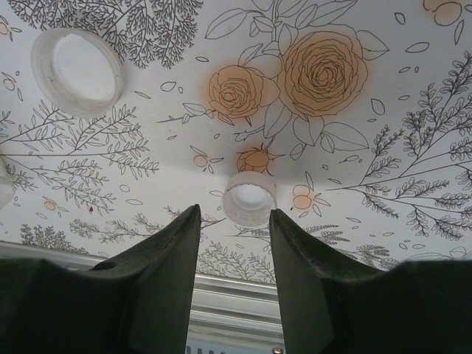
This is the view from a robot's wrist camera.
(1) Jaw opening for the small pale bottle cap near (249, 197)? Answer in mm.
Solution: roughly 29 millimetres
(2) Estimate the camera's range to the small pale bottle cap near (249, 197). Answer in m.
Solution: It's 0.159 metres away.
